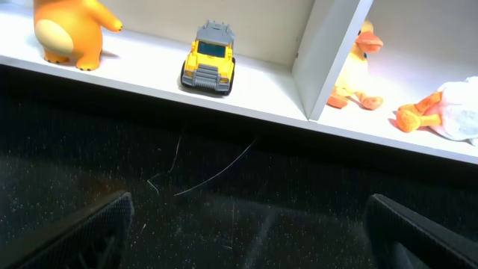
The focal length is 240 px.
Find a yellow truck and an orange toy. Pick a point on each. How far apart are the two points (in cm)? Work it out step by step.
Yellow truck: at (210, 63), depth ≈ 27.4 cm
Orange toy: at (69, 19), depth ≈ 25.0 cm
Offset in the image plane ≈ 15.0 cm
Depth offset = 27.4 − 25.0 = 2.4 cm
Straight-line distance = √(offset in the image plane² + depth offset²) = √(15.0² + 2.4²) = 15.2 cm
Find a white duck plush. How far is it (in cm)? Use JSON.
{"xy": [445, 112], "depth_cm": 32.3}
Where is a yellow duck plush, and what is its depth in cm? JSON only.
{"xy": [351, 86], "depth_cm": 35.2}
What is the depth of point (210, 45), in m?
0.27
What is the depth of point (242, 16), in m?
0.41
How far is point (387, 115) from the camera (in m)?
0.36
